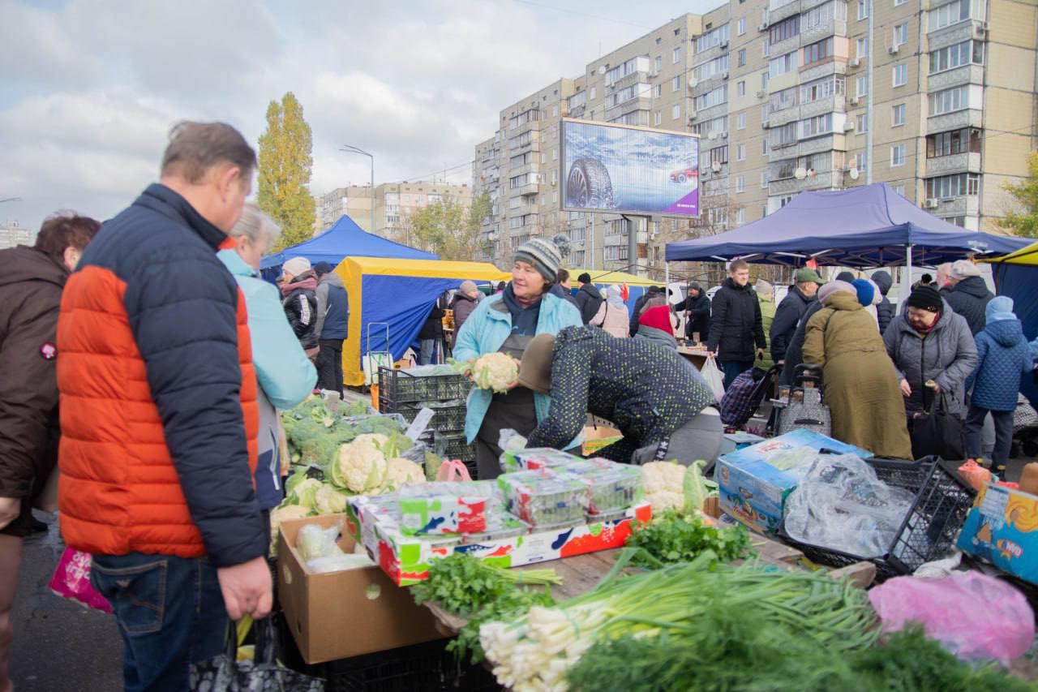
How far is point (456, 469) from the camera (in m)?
3.253
